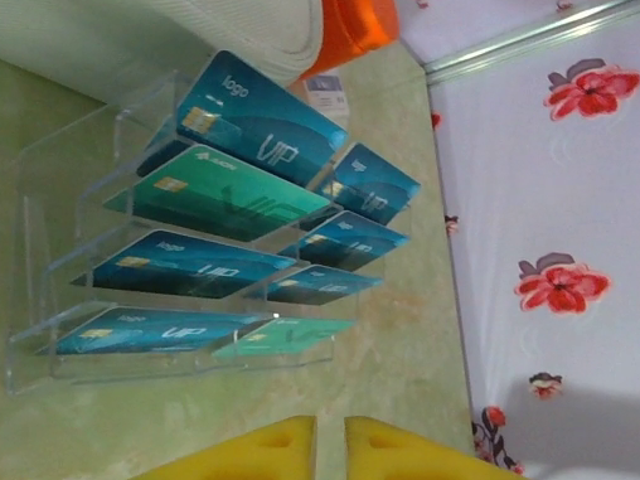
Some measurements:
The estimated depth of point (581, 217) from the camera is 67.7 cm.
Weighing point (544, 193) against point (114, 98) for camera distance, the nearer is point (114, 98).
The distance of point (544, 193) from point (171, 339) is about 62.3 cm.
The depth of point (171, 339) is 23.9 cm.
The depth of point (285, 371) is 34.3 cm.
